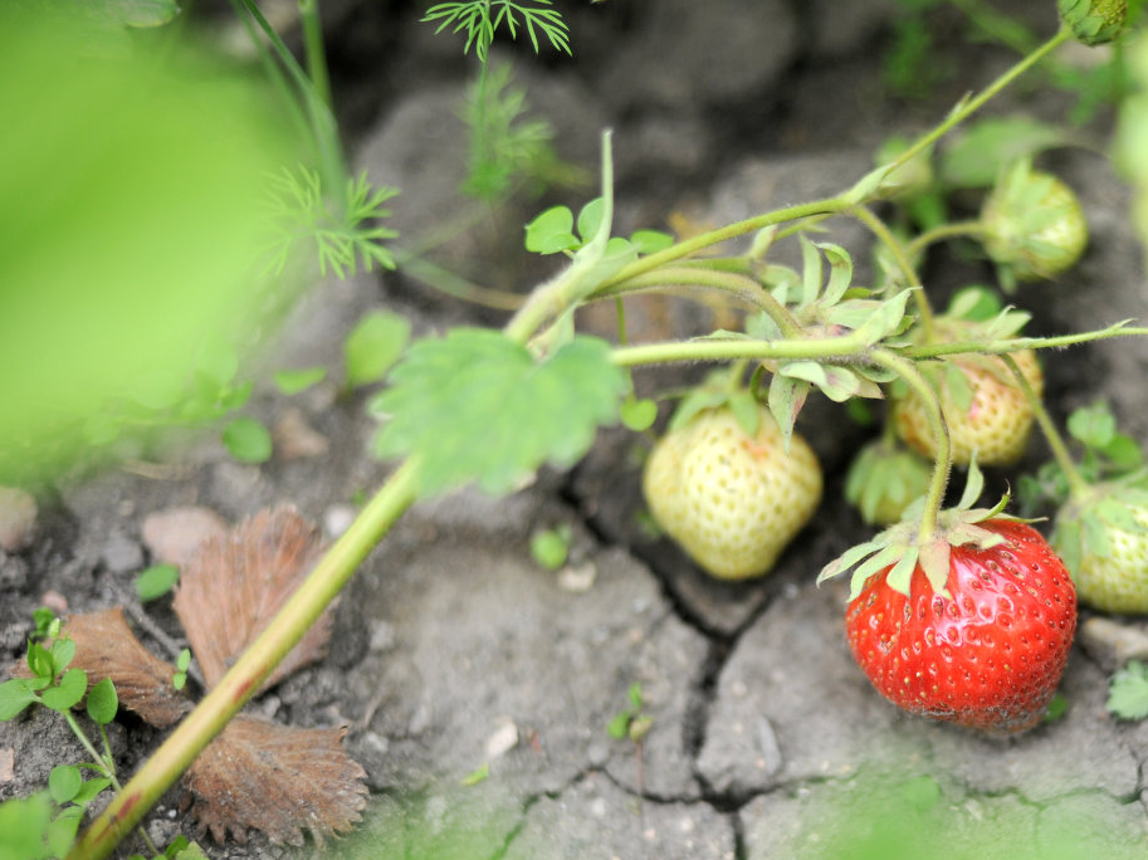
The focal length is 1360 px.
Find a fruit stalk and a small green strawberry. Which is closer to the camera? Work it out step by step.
Fruit stalk: pixel (936, 434), depth ~ 17.4 cm
Small green strawberry: pixel (731, 488), depth ~ 19.8 cm
Comparison: 17.4 < 19.8
Answer: fruit stalk
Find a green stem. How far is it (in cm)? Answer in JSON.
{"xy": [1093, 338], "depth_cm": 17.6}
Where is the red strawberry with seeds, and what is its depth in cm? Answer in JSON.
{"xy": [963, 619], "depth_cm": 17.8}
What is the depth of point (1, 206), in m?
0.114
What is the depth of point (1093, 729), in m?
0.195
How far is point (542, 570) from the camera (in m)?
0.217
